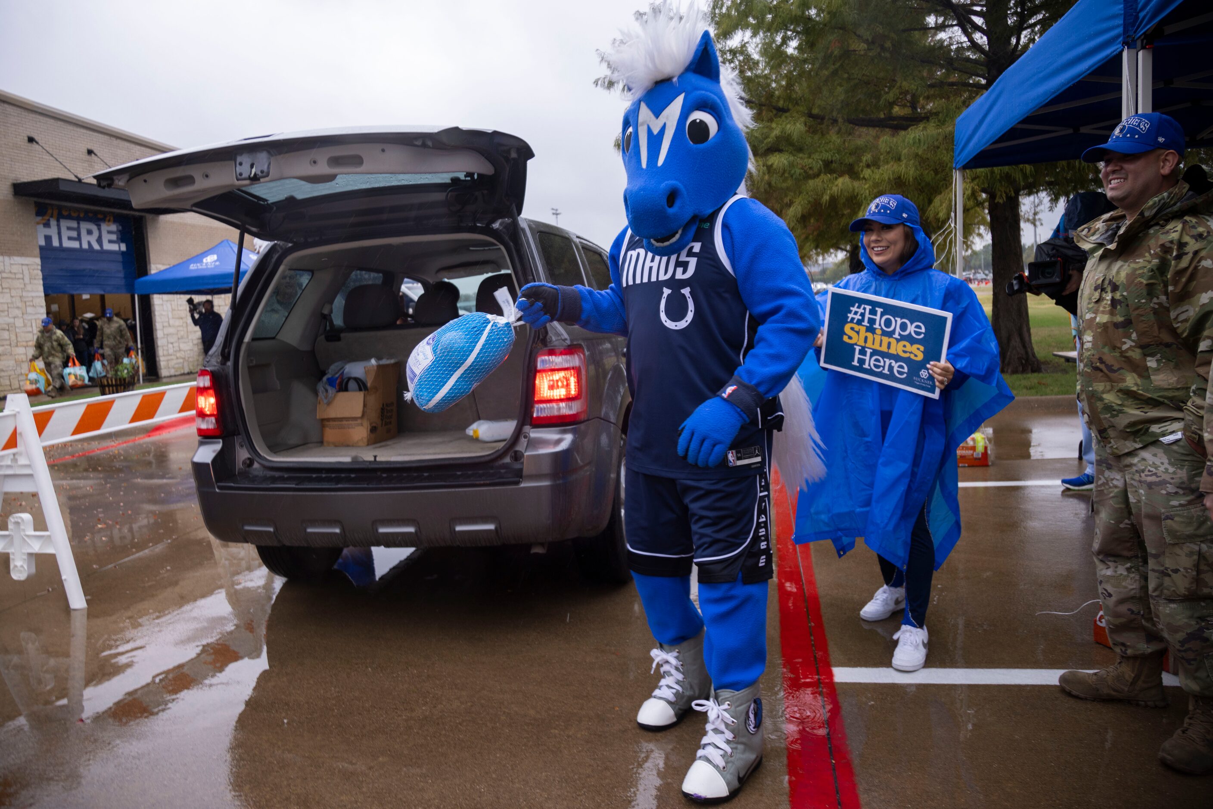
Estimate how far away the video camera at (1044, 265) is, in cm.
301.2
